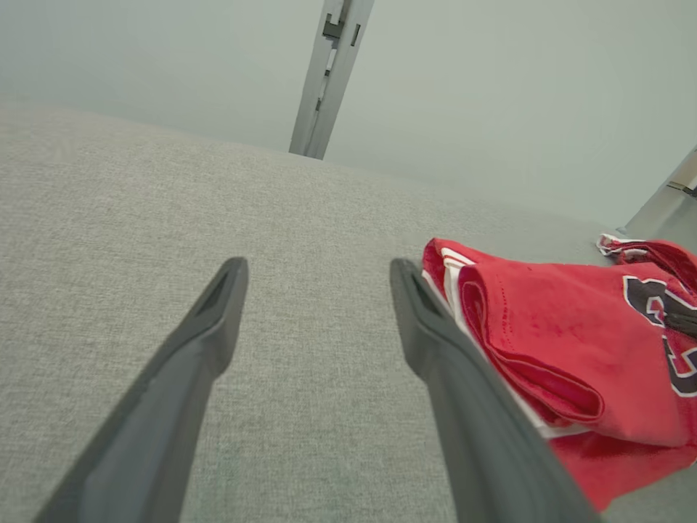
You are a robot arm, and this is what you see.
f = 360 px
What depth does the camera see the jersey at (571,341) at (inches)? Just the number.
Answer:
9.5
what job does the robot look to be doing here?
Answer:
Probably handling or folding clothing
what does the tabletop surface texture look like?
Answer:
It's a plain grey surface with a fine, speckled, fabric-like texture.
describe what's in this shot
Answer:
Two dark grey gripper fingers reach over a grey textured surface, with a crumpled red garment with white trim and black-and-white markings on the right and a pale wall and metal uprights behind.
